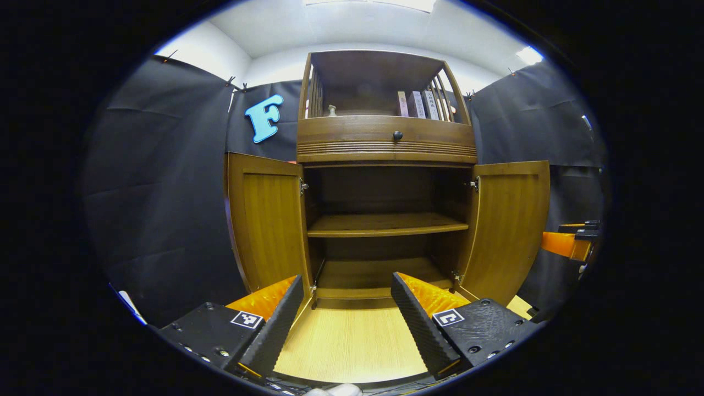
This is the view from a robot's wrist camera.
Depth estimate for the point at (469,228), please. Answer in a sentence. The camera is separated from the point at (469,228) by 468 millimeters.
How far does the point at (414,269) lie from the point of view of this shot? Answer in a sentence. The point at (414,269) is at a depth of 681 millimeters.
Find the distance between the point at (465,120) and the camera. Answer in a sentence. The range from the camera to the point at (465,120) is 423 millimeters.
